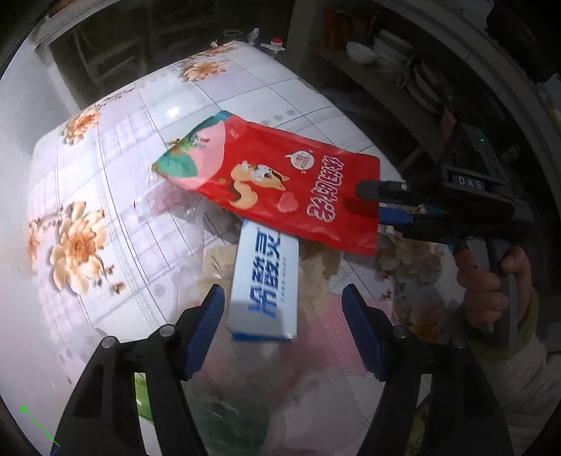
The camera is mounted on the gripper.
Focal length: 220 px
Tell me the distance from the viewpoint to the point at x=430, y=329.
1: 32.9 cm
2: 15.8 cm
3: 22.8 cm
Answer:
3: 22.8 cm
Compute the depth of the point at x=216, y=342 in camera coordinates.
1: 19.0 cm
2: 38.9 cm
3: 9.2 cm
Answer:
1: 19.0 cm
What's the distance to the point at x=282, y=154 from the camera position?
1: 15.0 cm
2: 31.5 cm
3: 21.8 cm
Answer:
3: 21.8 cm
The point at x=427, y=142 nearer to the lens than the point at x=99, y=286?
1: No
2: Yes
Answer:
1: No
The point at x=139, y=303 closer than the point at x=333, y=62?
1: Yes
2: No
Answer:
1: Yes
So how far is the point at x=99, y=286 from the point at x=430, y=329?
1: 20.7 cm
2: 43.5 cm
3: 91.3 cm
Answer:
2: 43.5 cm
